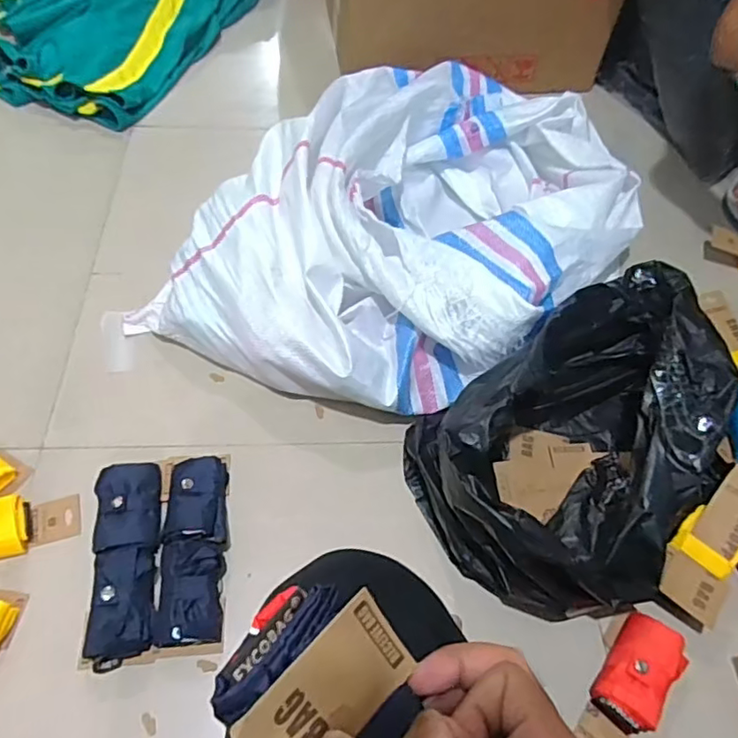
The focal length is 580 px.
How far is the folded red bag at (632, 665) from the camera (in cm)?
55.9
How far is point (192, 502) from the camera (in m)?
0.606
